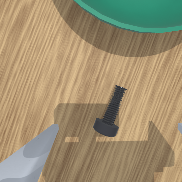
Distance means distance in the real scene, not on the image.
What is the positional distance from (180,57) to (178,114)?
0.197 feet

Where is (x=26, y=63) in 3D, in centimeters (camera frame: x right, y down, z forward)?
(-6.1, -2.7, 15.0)

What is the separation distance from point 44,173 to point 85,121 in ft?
0.212

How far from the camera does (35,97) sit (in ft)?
0.497

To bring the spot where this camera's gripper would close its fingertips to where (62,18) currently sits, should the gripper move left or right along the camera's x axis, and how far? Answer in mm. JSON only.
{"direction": "left", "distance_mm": 45}

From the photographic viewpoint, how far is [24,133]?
153 millimetres

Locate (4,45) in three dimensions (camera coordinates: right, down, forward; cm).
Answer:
(-8.1, -4.3, 14.9)

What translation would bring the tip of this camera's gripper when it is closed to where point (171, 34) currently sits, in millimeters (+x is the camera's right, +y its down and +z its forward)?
(65, -81, 53)

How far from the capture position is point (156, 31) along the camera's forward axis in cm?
10.0

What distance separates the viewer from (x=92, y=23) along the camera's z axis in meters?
0.150

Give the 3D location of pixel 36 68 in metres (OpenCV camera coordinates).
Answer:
(-0.052, -0.022, 0.150)

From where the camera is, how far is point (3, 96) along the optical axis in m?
0.151

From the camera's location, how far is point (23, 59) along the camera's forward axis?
0.491 feet

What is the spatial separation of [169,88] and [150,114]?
3.3 cm

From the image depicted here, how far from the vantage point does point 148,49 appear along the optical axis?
5.97 inches

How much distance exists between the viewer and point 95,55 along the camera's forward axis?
151mm

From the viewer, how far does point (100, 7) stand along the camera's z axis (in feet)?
0.434

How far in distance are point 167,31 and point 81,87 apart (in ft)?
0.290

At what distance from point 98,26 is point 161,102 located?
0.101 m

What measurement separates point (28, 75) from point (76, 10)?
78 millimetres
